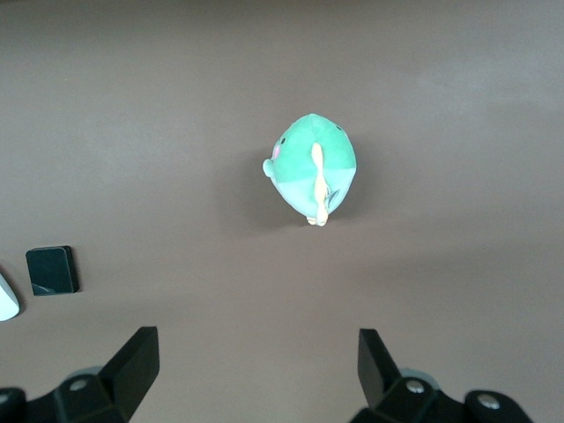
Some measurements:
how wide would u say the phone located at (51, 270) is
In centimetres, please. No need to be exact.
8 centimetres

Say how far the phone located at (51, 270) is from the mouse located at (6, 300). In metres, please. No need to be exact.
0.10 metres

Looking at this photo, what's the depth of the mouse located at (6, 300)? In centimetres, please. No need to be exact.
59 centimetres

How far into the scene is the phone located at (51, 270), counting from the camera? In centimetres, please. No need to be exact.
59 centimetres

